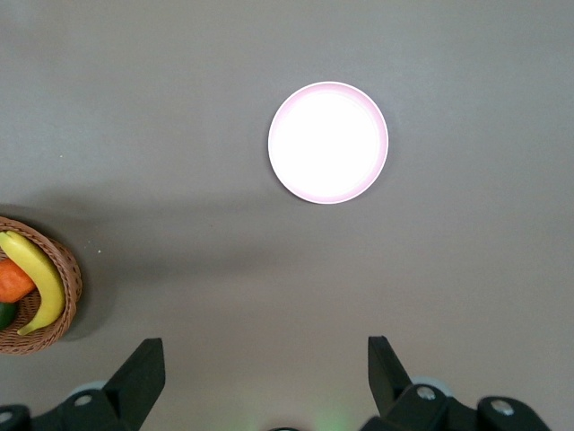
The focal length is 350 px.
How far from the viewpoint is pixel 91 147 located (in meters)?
0.60

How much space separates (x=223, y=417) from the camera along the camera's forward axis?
0.69m

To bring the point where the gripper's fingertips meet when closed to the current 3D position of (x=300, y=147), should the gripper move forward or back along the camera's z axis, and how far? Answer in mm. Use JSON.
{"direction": "forward", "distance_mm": 420}

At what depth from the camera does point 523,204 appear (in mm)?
602

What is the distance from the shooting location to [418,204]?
60.5 cm

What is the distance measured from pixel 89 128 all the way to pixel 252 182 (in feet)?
0.96

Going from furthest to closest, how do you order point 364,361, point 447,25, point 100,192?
point 364,361 → point 100,192 → point 447,25

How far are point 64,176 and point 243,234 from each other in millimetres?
332

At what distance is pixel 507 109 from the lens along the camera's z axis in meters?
0.57

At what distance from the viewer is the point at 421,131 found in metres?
0.58

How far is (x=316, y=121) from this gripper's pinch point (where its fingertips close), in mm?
469

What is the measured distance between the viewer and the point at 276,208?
2.007 feet

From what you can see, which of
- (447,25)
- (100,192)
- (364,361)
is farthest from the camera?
(364,361)

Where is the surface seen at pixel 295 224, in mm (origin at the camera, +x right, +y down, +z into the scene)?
(11, 14, 616)

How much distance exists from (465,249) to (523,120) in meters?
0.23

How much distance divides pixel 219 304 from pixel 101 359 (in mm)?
264

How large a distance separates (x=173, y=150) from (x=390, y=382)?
1.838ft

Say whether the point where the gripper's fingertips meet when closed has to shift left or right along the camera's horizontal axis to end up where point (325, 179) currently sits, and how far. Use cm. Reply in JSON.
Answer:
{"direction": "right", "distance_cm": 7.2}

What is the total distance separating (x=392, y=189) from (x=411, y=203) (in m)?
0.04

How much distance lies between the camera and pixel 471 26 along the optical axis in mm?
550

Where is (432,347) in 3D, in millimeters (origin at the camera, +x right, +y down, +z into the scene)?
(273, 249, 656)

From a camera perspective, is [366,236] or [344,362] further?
[344,362]

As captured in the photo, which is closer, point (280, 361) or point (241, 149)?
point (241, 149)

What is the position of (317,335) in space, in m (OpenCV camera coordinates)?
(0.052, 0.224, 0.655)

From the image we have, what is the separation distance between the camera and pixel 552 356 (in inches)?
25.79

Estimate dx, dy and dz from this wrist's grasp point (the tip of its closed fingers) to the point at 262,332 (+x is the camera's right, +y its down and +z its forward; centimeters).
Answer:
(-4.0, 15.9, 49.2)
